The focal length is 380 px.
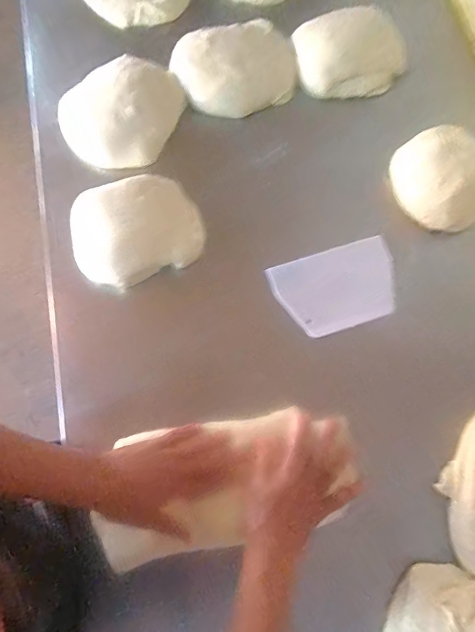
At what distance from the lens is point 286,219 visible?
25.02 inches

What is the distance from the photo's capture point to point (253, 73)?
0.64 metres

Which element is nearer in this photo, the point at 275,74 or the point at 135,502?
the point at 135,502

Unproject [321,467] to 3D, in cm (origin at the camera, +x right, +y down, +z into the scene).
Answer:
(10.7, 19.3, 48.9)

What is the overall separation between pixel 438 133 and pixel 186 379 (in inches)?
21.90

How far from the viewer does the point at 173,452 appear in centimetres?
47.8

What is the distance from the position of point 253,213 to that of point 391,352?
36.8cm

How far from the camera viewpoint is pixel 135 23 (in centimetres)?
68.2

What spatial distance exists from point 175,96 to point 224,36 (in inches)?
5.11

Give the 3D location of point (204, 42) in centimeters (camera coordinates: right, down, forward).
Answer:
(-5.3, -44.4, 62.4)

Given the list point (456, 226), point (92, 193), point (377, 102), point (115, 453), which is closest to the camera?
point (115, 453)

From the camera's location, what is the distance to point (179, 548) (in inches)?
18.60

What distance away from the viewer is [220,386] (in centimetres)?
65.0

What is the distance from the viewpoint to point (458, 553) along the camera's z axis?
1.611 feet

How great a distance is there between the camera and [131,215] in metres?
0.54

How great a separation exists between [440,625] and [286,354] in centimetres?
40.5

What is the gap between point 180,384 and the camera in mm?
624

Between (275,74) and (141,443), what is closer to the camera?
(141,443)

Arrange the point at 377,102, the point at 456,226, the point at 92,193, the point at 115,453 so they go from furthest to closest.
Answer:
the point at 377,102 → the point at 456,226 → the point at 92,193 → the point at 115,453

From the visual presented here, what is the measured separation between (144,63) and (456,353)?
727 mm

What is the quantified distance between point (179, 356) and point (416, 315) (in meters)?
0.43

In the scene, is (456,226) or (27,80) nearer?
(456,226)

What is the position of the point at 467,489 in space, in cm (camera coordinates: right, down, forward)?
(30.8, 23.3, 51.6)
